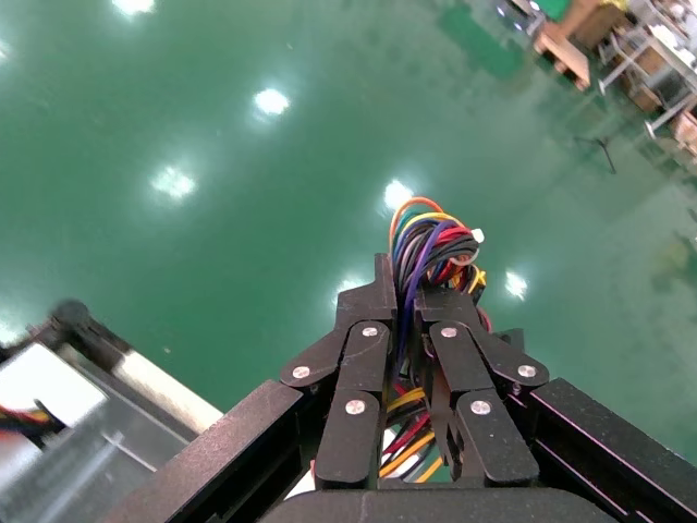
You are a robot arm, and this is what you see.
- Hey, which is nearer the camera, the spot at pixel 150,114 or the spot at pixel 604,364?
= spot at pixel 150,114
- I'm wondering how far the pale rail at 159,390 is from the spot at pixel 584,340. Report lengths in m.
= 2.72
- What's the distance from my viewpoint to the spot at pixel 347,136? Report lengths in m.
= 2.69
